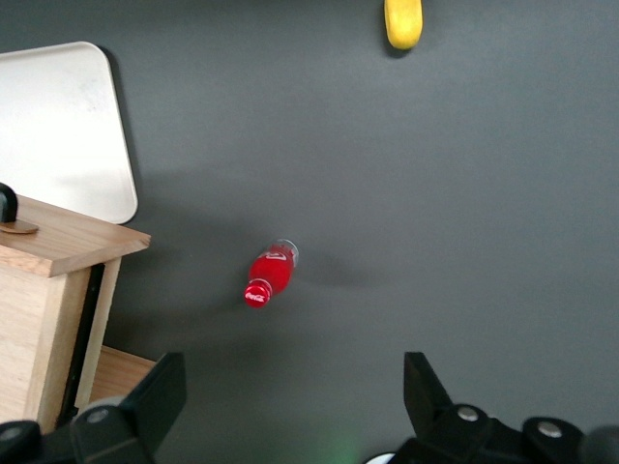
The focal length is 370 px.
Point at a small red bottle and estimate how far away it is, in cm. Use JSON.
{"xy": [269, 275], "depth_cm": 43.9}
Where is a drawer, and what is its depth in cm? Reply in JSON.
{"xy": [48, 290], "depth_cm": 29.3}
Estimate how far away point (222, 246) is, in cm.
59.1
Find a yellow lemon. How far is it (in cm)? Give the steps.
Position in the image: (403, 22)
Edge pixels: (385, 25), (423, 25)
Span in the image = 423 − 385 = 38 px
Real span ≈ 4.8 cm
Distance from the camera = focal length × real span ÷ span in the image = 370 × 4.8 ÷ 38 = 46.7 cm
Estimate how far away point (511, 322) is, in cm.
59.6
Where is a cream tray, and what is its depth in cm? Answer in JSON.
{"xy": [58, 135], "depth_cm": 56.9}
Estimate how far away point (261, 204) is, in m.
0.576
